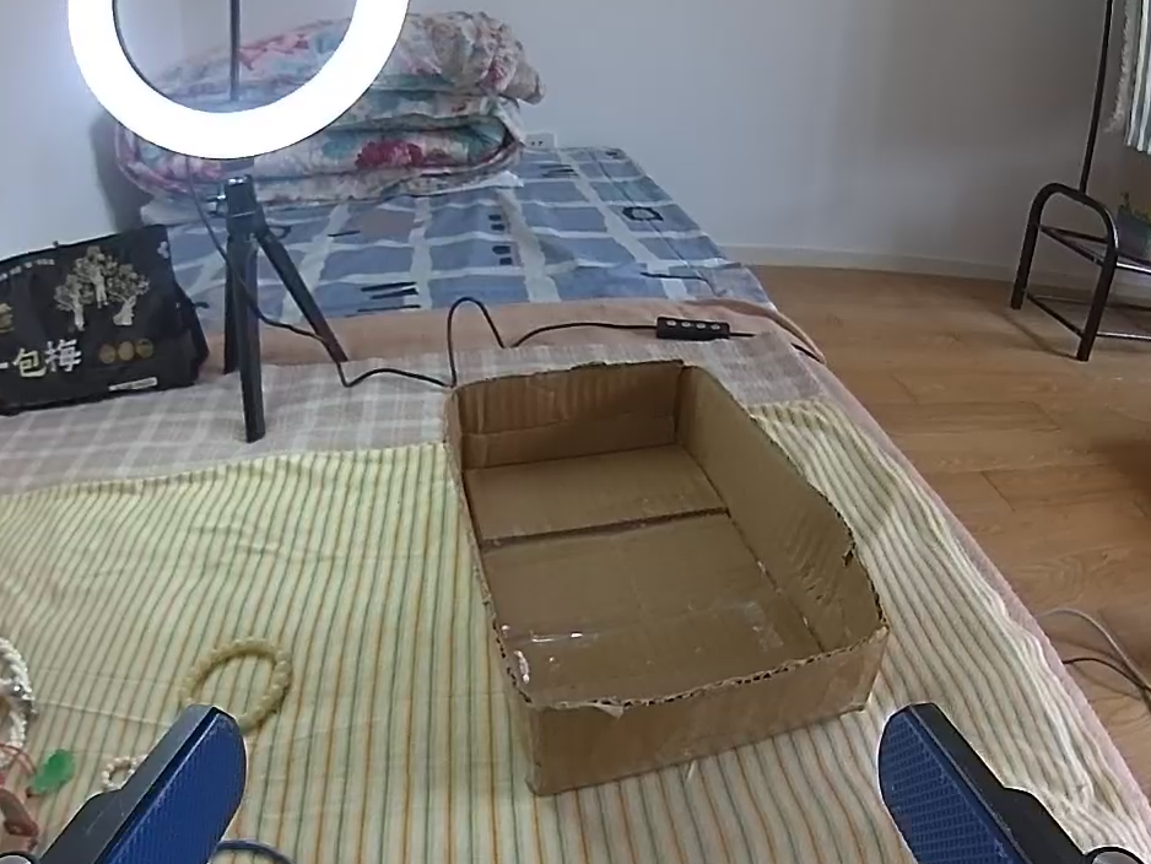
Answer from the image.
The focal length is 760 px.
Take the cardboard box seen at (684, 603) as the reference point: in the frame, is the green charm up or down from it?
Down
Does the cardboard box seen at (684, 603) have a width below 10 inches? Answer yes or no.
Yes
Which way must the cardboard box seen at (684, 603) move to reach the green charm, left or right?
Left
